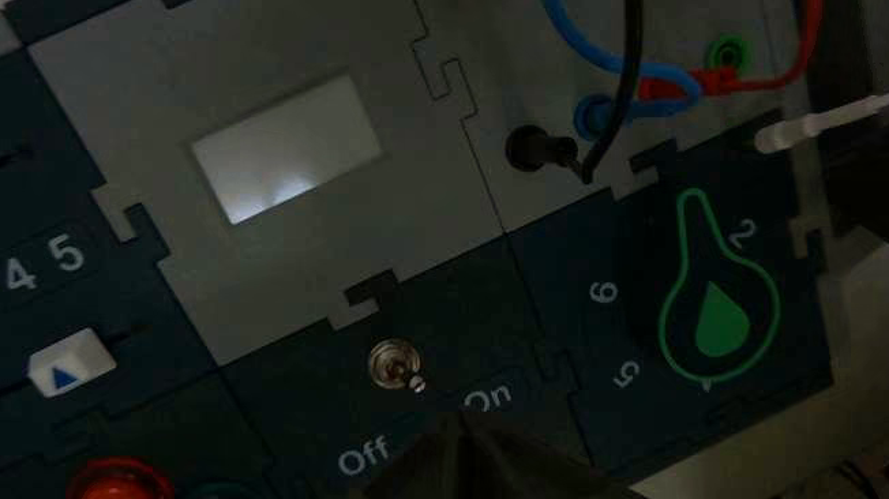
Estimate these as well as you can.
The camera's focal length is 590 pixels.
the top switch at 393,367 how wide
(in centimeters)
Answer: 1.7
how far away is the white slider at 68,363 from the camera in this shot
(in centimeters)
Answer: 15.8
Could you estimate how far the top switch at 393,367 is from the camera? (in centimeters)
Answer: 18.6
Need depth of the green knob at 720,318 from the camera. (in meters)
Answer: 0.178
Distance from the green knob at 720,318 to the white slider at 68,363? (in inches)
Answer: 7.4
